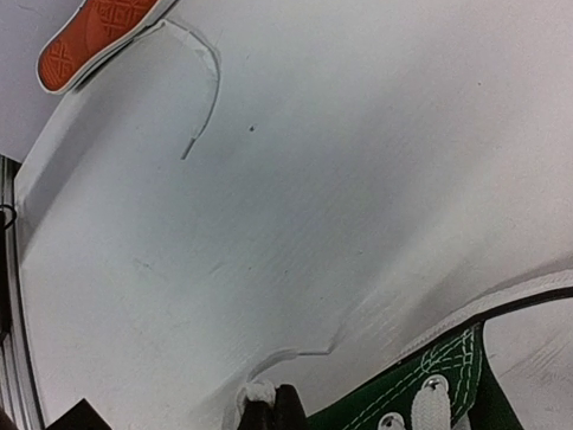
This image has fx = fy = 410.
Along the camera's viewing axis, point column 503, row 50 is 17 centimetres out.
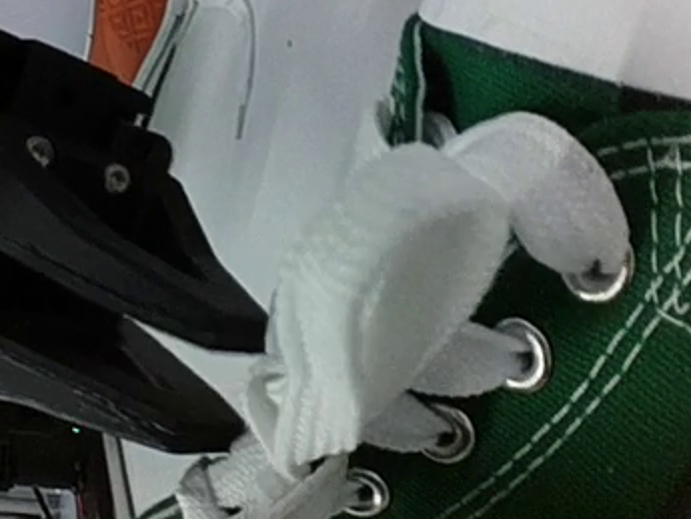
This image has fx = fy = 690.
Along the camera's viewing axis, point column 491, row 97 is 9 centimetres out.
